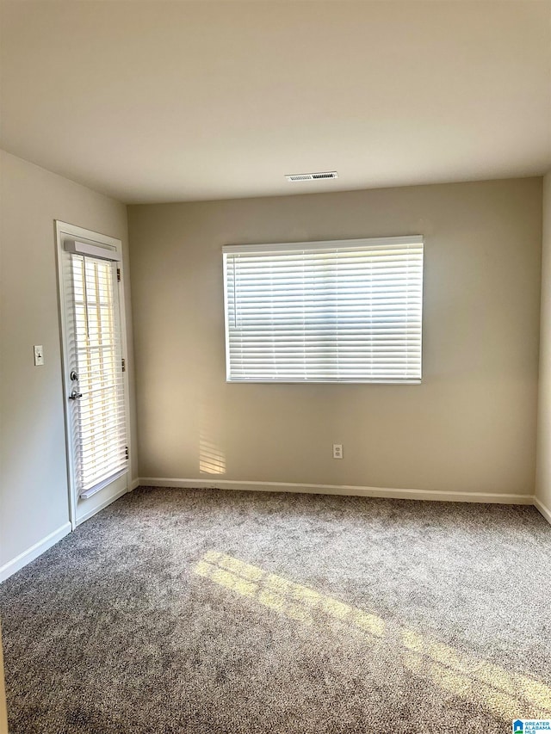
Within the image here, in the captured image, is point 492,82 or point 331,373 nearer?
point 492,82

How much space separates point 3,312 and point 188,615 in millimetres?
2005

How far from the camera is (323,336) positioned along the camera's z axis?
3908mm

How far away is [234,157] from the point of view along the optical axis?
114 inches

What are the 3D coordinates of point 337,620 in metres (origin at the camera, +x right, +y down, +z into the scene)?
(0.30, 1.26, 2.28)

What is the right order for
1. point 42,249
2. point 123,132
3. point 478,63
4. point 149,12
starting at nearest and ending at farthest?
point 149,12
point 478,63
point 123,132
point 42,249

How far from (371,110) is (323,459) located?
8.80ft

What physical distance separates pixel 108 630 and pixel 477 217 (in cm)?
367

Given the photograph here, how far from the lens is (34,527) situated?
297 centimetres

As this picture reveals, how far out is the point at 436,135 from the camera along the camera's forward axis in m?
2.60

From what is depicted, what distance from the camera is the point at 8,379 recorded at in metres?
2.76

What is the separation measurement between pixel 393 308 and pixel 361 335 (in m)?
0.33

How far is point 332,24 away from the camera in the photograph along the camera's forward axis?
1622 millimetres

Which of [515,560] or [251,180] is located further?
[251,180]

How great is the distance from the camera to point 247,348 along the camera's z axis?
13.3 ft

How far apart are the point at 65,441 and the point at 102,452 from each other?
1.57ft

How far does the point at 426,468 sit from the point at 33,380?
304 cm

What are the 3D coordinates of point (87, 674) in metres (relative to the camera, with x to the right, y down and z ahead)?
(-0.81, 1.32, 1.97)

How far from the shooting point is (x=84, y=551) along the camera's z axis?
10.1 feet

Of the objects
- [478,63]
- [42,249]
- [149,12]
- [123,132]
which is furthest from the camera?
[42,249]

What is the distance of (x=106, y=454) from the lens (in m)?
3.77

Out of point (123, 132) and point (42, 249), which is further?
point (42, 249)

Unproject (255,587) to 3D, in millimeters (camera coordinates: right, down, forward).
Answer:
(-114, 1238, 2584)
